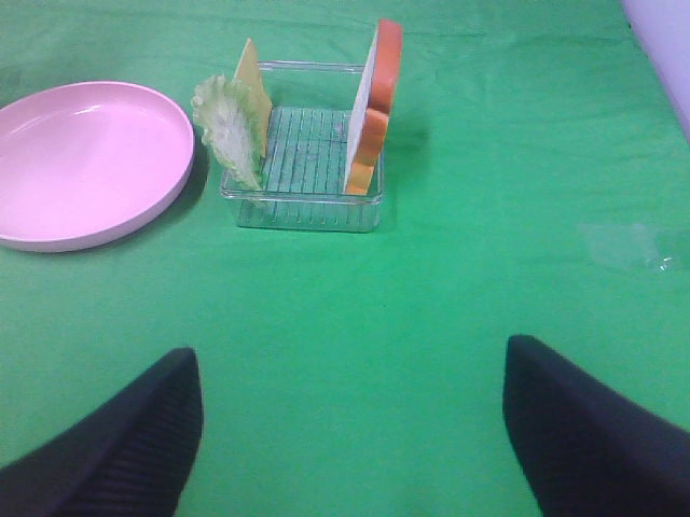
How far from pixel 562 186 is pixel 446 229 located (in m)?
0.129

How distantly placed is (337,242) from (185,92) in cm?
26.8

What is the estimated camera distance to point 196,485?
333 mm

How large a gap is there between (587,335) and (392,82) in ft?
0.785

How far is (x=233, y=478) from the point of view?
1.100ft

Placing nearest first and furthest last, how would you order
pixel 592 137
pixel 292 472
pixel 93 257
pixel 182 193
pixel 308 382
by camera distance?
pixel 292 472, pixel 308 382, pixel 93 257, pixel 182 193, pixel 592 137

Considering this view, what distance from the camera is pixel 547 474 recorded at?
0.330ft

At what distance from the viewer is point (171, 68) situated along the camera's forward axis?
616 mm

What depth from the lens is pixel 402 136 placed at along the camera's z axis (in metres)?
0.551

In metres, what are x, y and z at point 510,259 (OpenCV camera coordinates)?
(0.139, 0.017, 0.451)

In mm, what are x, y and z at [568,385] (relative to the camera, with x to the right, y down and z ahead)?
(39, 25, 94)

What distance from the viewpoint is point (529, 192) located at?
1.652 ft

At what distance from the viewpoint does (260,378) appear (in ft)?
1.237

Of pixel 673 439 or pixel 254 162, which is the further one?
pixel 254 162

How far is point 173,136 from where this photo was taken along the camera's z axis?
523 millimetres

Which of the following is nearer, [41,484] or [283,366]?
[41,484]

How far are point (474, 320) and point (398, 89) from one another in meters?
0.301

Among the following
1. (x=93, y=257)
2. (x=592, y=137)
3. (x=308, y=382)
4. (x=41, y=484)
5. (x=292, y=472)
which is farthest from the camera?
(x=592, y=137)

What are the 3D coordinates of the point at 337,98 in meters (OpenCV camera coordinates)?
(-0.007, -0.152, 0.583)

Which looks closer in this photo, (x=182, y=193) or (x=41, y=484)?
(x=41, y=484)

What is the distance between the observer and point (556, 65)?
0.641 metres

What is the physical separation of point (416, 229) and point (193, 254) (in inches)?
7.50

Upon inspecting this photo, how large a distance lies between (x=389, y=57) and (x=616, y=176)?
0.266m
